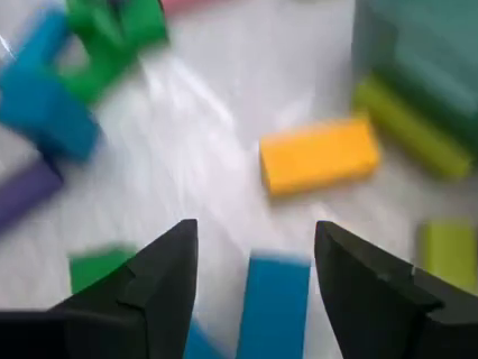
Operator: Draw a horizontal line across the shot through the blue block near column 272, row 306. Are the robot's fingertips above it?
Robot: Yes.
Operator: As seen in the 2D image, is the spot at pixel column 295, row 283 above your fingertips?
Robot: No.
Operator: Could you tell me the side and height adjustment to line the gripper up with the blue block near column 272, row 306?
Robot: 0.5 in right and 2.6 in down, roughly.
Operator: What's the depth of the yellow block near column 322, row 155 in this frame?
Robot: It's roughly 7.6 in from the lens.
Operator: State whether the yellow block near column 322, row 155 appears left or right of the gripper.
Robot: Right, as far as I can tell.
